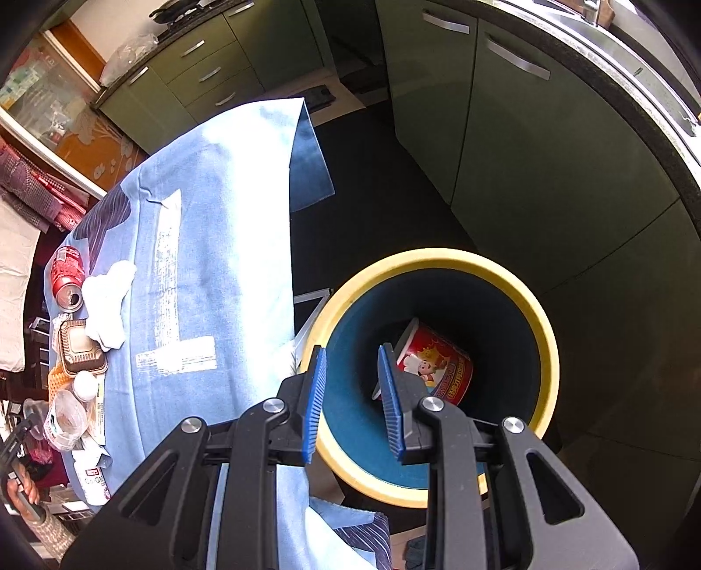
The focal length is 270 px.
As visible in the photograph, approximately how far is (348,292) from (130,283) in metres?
0.262

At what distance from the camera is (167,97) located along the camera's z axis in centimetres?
99.6

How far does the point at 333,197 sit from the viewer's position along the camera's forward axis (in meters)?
1.023

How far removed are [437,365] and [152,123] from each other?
6.221 ft

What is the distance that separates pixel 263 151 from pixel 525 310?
0.320 m

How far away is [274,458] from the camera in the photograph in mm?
64

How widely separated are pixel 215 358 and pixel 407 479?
0.677 feet

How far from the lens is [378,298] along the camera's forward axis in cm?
26.3

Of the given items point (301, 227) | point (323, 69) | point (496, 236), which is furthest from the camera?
point (323, 69)

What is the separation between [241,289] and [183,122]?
173.6 centimetres

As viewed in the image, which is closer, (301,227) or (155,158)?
(155,158)

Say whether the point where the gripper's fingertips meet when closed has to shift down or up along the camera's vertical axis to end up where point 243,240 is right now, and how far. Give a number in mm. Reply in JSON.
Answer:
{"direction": "up", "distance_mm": 80}

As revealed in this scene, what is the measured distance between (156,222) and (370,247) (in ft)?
2.424

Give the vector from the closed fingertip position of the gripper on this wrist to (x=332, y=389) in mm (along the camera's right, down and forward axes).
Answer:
(-16, 61, 123)

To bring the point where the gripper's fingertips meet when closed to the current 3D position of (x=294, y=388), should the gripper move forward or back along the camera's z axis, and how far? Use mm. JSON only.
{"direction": "back", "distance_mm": 38}

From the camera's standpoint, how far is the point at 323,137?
114.6 centimetres

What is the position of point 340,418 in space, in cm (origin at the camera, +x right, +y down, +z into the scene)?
(-0.8, 12.8, 24.8)

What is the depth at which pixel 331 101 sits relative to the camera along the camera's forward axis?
124.4cm

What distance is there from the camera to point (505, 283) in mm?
213

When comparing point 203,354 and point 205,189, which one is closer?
point 203,354

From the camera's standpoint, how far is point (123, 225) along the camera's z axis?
276 mm

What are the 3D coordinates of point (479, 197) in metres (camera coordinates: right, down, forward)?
(0.352, -0.247, 0.630)

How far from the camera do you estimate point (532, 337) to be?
0.678 feet

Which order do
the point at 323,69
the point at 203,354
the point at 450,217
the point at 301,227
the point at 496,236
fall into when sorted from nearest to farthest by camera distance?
the point at 203,354 < the point at 496,236 < the point at 450,217 < the point at 301,227 < the point at 323,69

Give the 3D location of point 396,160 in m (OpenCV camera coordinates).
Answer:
(0.200, -0.527, 1.003)

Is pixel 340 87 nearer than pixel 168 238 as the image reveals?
No

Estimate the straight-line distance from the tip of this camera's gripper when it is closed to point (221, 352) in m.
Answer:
0.124
